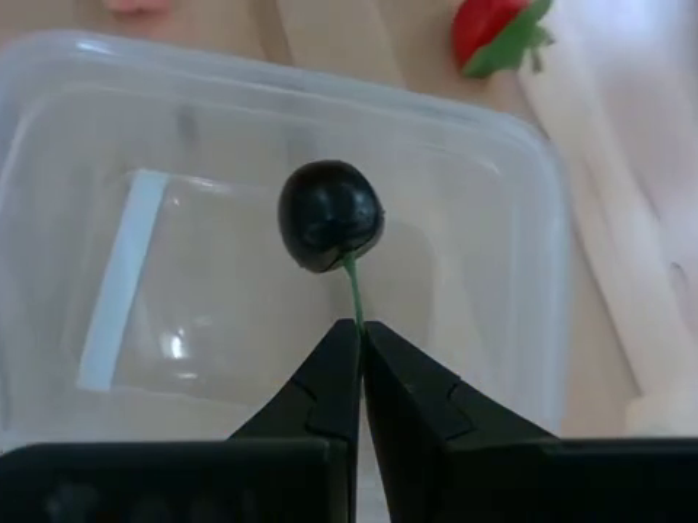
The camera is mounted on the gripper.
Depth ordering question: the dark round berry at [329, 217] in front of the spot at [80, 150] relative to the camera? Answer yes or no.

Yes.

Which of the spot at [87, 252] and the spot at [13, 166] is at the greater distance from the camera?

spot at [87, 252]

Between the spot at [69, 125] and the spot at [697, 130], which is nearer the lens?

spot at [69, 125]

